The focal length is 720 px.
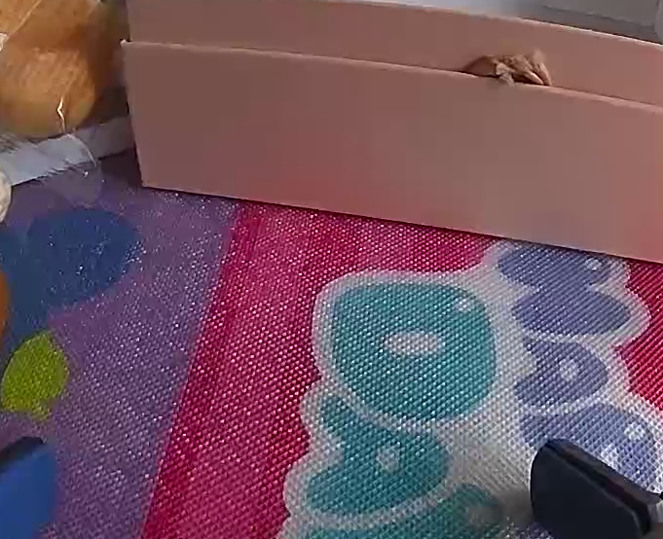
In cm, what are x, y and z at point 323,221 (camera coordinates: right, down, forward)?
(-0.2, -1.4, 21.8)

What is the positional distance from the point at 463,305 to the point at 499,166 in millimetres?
39

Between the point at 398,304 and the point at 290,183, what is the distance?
0.049 m

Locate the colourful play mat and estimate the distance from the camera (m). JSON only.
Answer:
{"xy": [427, 378], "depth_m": 0.177}

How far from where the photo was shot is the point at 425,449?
162 mm

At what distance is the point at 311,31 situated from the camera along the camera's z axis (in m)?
0.181

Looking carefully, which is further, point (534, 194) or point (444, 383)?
point (534, 194)

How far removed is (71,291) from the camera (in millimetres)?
196

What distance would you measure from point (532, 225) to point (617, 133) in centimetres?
3.9

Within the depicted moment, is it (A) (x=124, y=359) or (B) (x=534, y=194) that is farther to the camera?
(B) (x=534, y=194)

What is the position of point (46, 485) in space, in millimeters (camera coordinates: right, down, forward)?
(-52, 40, 123)

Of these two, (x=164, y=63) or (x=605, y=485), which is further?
(x=164, y=63)

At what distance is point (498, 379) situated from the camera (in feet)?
0.578

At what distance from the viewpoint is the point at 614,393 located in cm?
17.3

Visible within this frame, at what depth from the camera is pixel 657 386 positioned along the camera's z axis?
0.174 metres

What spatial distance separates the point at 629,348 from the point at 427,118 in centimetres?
8.2

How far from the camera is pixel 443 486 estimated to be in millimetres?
155

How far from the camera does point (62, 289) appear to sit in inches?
7.73
